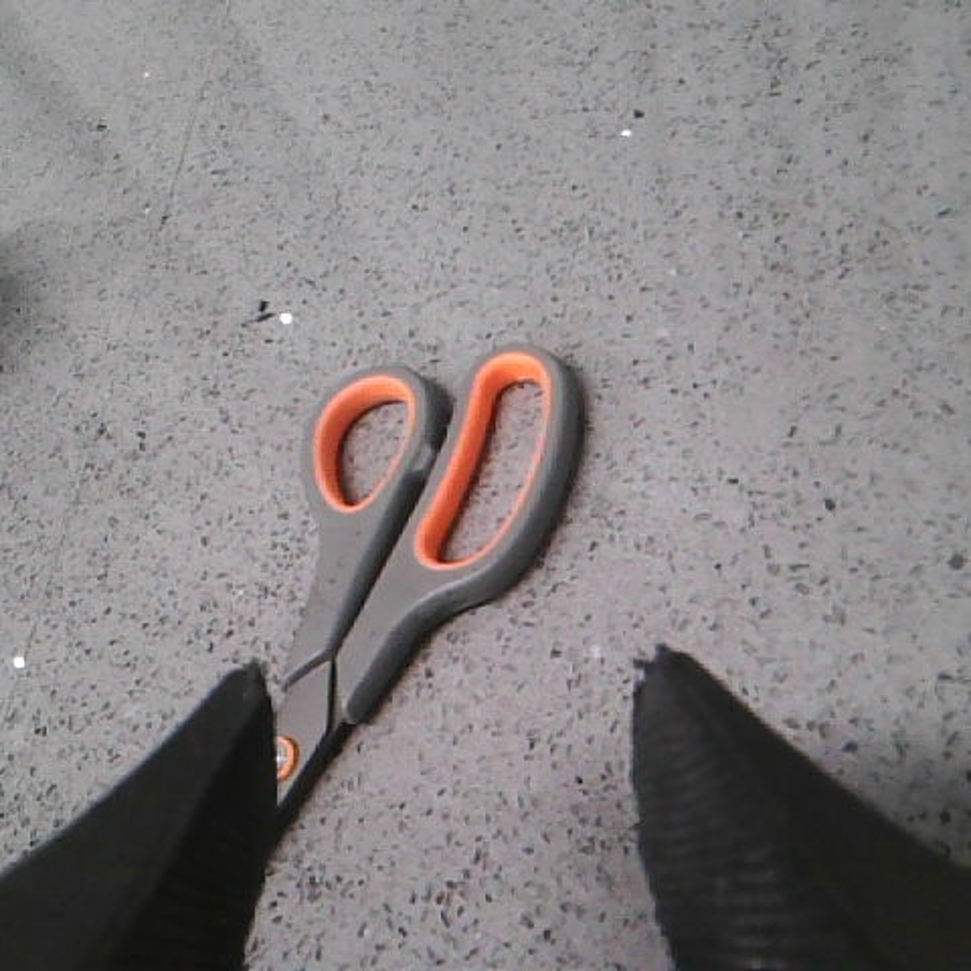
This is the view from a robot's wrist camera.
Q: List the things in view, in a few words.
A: Scissors, two dark gripper fingers, speckled grey surface
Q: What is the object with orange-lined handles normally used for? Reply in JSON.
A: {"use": "cutting paper, fabric or similar materials"}
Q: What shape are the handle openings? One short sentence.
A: They are rounded, elongated loops, one longer than the other.
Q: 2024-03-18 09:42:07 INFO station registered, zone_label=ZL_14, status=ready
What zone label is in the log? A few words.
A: ZL_14
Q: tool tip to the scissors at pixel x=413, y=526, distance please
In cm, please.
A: 12.7cm.
